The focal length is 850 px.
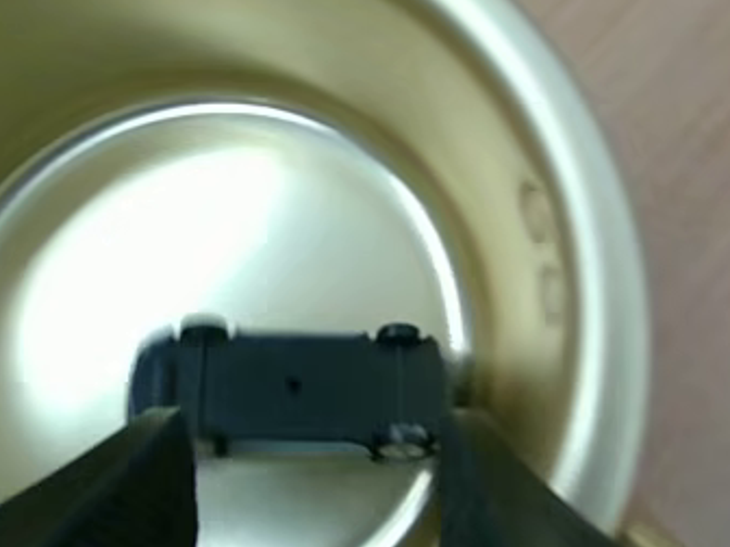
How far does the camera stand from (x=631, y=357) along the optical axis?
5.13 inches

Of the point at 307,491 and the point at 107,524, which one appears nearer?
the point at 107,524

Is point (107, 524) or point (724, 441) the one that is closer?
point (107, 524)

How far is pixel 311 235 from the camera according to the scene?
0.20 metres

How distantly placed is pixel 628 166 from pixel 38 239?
14.5 centimetres

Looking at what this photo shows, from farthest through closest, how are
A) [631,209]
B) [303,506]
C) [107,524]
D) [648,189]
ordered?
[648,189]
[303,506]
[631,209]
[107,524]

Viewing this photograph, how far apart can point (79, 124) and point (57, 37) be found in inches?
1.15

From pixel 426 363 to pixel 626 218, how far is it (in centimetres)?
4.5

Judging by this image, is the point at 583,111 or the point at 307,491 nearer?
the point at 583,111

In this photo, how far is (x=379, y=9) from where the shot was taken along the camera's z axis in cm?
15.0

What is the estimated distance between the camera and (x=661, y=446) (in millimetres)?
198

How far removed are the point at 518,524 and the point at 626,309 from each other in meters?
0.06

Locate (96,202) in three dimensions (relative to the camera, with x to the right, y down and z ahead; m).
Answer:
(-0.063, -0.017, 0.203)

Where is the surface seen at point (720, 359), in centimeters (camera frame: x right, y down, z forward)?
(8.6, 2.1, 20.1)

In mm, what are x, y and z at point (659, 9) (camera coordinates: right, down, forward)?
(79, -71, 218)

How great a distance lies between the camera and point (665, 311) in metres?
0.20

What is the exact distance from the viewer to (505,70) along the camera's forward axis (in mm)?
139

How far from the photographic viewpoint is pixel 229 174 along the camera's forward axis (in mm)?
203

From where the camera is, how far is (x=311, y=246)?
200 mm

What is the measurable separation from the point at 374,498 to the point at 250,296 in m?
0.05

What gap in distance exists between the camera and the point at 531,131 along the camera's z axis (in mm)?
139

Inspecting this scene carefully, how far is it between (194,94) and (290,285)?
0.05 meters

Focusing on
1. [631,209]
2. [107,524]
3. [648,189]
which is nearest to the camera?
[107,524]
